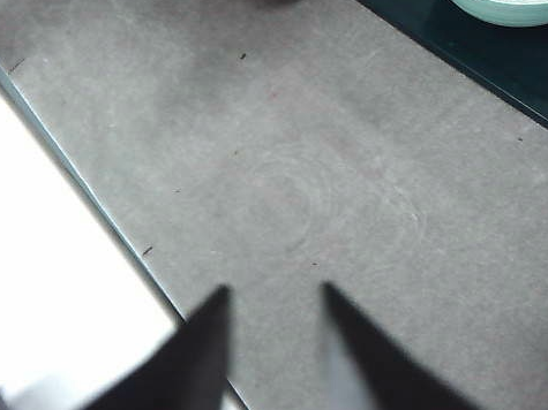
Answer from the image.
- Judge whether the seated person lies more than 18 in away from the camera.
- I can't tell, because I don't see any seated person.
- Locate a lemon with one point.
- I don't see any lemon in this image.
- So how far away from us is the green bowl in this picture (inches)? Tell me briefly.
- Estimated at 10.8 in.
